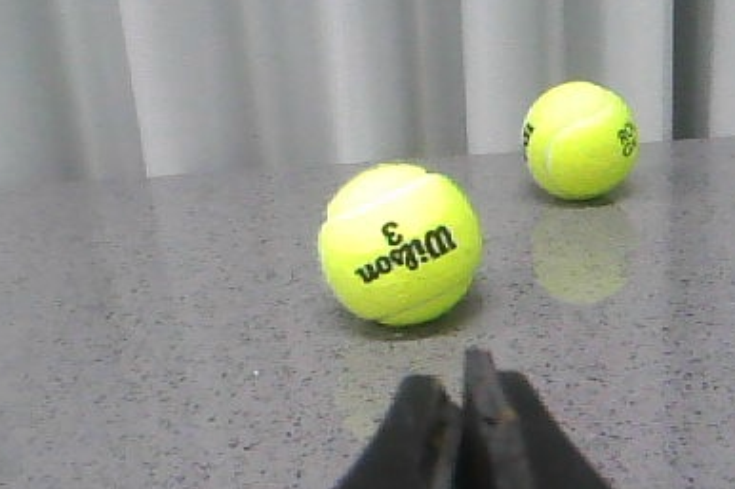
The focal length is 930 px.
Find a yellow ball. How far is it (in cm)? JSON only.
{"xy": [400, 236], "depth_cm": 36.8}
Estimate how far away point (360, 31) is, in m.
0.645
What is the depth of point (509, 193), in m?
0.578
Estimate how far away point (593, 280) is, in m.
0.433
